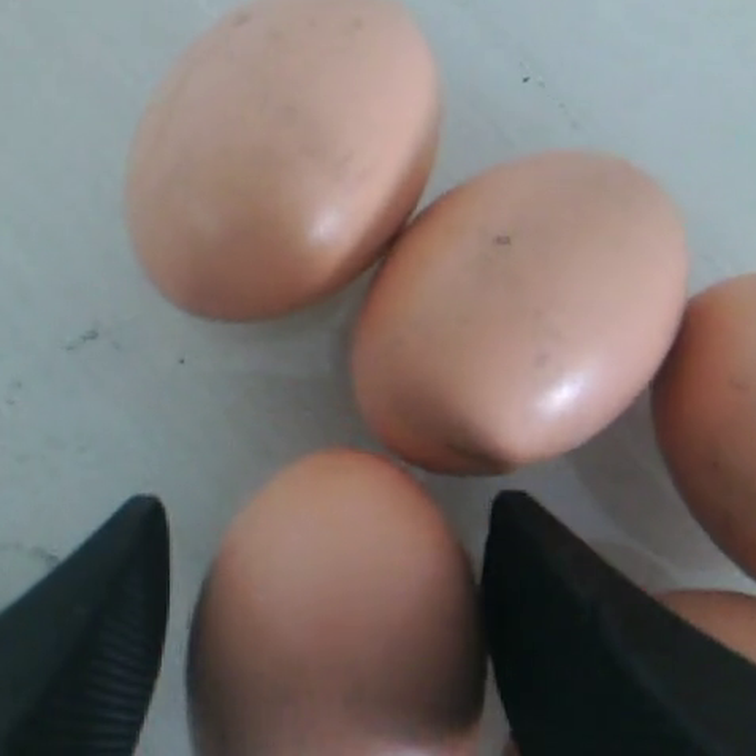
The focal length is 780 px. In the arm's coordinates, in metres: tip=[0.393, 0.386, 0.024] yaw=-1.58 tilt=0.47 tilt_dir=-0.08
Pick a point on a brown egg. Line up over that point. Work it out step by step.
Brown egg: pixel (284, 149)
Going straight down, the gripper lands at: (336, 549)
Offset right in the picture ≈ -0.010 m
Offset up in the picture ≈ 0.056 m
Picture right, in the arm's axes = (cos(yaw), sin(yaw)) = (cos(-1.58), sin(-1.58)) = (-0.009, -1.000)
Picture up, in the arm's axes = (-sin(yaw), cos(yaw)) = (1.000, -0.009)
Move = offset right · picture right + offset up · picture up = -0.010 · (-0.009, -1.000) + 0.056 · (1.000, -0.009) = (0.056, 0.009) m
Goal = tip + move = (0.393, 0.386) + (0.056, 0.009) = (0.449, 0.395) m
Length of the move = √(0.056² + 0.009²) = 0.057 m
Lined up already (within 0.02 m)? 0.057 ≥ 0.02, so no
